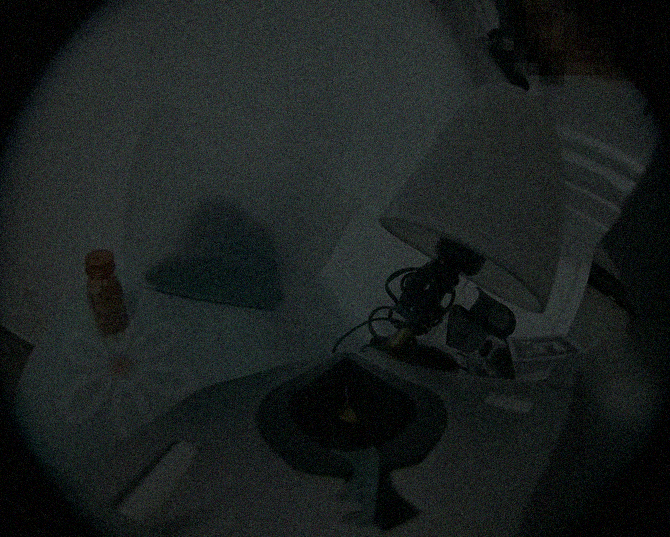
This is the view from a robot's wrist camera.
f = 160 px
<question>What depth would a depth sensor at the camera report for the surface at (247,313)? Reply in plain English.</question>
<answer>From the viewpoint of this photo, the surface at (247,313) is 236 millimetres away.</answer>
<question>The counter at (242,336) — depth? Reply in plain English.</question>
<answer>The distance between the lens and the counter at (242,336) is 194 millimetres.</answer>
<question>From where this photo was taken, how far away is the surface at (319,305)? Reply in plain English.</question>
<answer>The surface at (319,305) appears at a camera distance of 376 millimetres.</answer>
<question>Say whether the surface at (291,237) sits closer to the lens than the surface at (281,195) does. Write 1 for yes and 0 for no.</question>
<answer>0</answer>
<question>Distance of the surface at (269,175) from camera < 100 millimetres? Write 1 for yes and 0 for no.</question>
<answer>0</answer>
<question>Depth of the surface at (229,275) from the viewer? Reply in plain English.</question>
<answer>From where the picture was taken, the surface at (229,275) is about 202 millimetres away.</answer>
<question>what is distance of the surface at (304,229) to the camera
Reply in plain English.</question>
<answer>The surface at (304,229) is at a depth of 231 millimetres.</answer>
